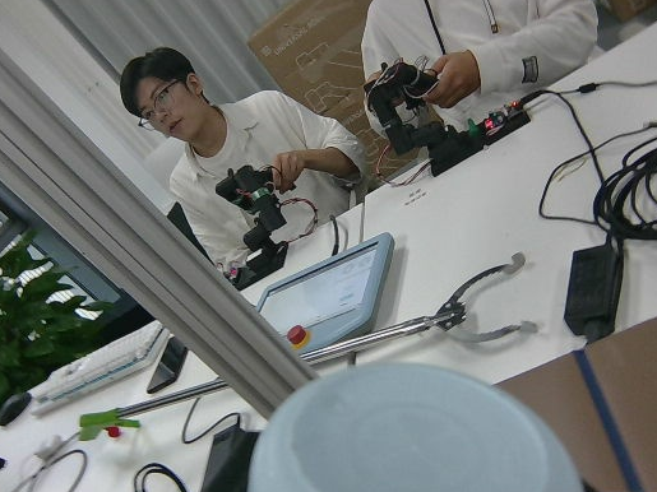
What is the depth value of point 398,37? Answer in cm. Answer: 142.9 cm
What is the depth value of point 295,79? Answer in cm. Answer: 282.0 cm
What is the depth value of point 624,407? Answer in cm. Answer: 45.6 cm
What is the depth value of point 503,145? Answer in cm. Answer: 102.4 cm
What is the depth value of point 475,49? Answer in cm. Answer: 125.0 cm
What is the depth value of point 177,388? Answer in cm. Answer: 111.6 cm
